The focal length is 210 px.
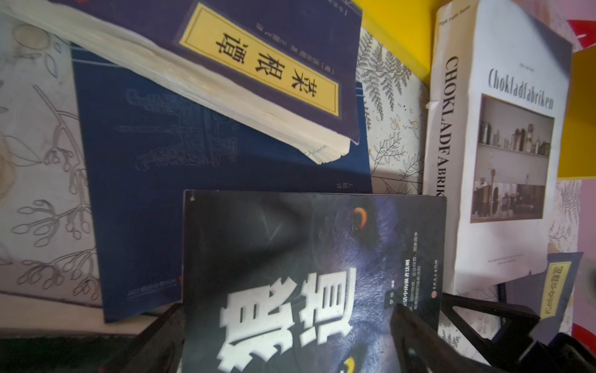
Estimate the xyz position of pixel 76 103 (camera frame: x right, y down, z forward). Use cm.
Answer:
(-11.0, -4.5, 10.7)

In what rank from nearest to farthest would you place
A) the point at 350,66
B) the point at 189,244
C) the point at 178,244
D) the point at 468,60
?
1. the point at 189,244
2. the point at 178,244
3. the point at 350,66
4. the point at 468,60

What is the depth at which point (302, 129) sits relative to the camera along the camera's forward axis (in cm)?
12.1

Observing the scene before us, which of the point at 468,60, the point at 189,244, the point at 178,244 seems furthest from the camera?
the point at 468,60

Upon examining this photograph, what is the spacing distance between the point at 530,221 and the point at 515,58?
16.7 cm

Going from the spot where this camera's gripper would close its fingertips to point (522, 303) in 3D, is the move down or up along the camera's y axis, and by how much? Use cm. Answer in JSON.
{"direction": "down", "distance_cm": 9.4}

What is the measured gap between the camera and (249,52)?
0.119 metres

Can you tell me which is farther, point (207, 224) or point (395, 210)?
point (395, 210)

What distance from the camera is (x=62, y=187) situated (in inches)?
4.15

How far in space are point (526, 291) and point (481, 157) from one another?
0.255 meters

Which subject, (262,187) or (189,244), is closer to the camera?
(189,244)

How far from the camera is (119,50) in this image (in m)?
0.100

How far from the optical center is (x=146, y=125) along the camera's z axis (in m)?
0.114

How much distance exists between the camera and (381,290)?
160mm

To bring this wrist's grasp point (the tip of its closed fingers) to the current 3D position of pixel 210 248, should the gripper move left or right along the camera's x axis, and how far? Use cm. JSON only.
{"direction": "left", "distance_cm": 3.8}

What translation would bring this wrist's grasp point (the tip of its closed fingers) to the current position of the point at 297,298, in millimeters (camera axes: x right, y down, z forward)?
(6, 8, 34)

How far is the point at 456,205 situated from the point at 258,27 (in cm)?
21.1

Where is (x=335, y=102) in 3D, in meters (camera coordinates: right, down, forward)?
(0.029, -0.055, 0.132)

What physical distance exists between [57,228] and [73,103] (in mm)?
60

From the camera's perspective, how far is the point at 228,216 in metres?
0.106

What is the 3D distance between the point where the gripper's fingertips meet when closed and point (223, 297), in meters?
0.036

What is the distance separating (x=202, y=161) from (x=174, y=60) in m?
0.048

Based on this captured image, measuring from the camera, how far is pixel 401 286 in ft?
0.556

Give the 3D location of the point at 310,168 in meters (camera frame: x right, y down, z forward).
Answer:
(0.015, -0.018, 0.150)

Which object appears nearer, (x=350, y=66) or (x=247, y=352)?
(x=247, y=352)

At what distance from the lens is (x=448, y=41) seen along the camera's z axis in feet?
0.642

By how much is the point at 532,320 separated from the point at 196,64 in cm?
33.5
